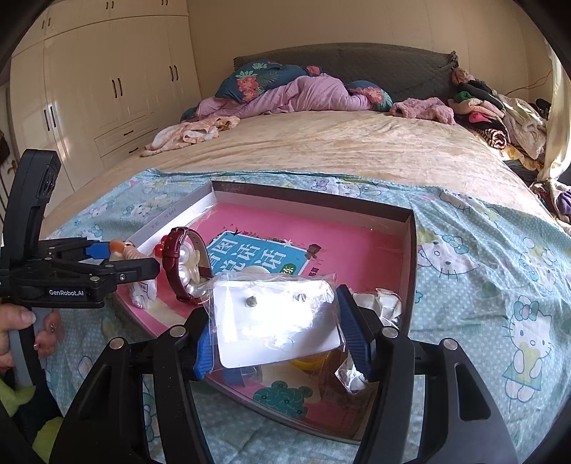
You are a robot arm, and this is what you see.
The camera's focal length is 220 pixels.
**Is point <338, 301> nearer the camera than point <185, 360>, or is it the reverse?**
That's point <185, 360>.

**Tell me the distance between point <382, 106> and the earring card at <278, 321>. Report lengths in centimetres. A rough figure will do.**
roughly 146 centimetres

**Which has more distance from the camera: the earring card at <278, 321> or point <139, 181>?**
My answer is point <139, 181>.

**What is the depth value of point <320, 110> in centimetres? A rough figure will do.**
121 centimetres from the camera.

**Does the camera see point <382, 106> from a shorter distance than point <203, 399>?**
no

**What's the distance to point <384, 141> from the camera position in centimetres? A rough figure will do.**
About 57 centimetres.

**how far between point <203, 399> and point <139, 181>
Report lengths in centimetres. A rough figure will do.**
They're about 60 centimetres apart.

**distance point <320, 110> and point <185, 360>
Report lengths in centimetres. A rough figure will do.**
Approximately 144 centimetres.

